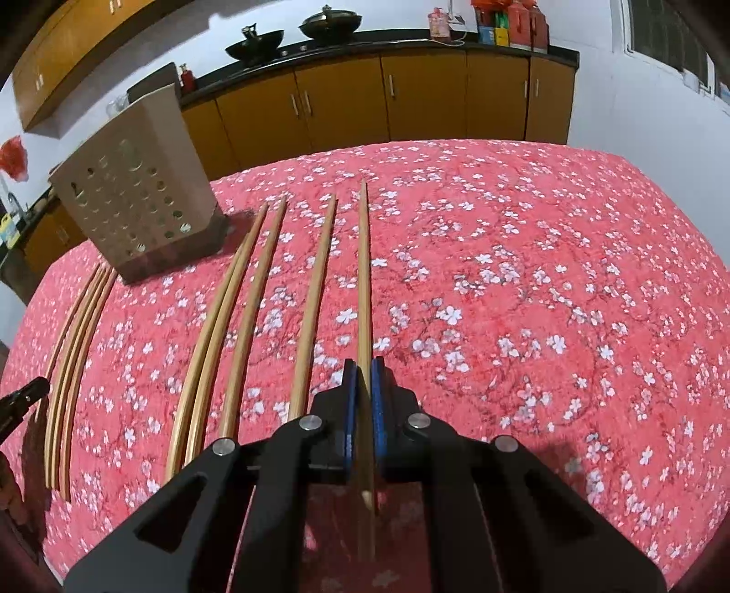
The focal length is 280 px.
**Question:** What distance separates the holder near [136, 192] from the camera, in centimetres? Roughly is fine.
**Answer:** About 15 cm.

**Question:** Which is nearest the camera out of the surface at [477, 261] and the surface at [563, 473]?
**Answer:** The surface at [563, 473].

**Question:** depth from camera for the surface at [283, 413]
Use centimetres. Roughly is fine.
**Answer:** About 12 cm.

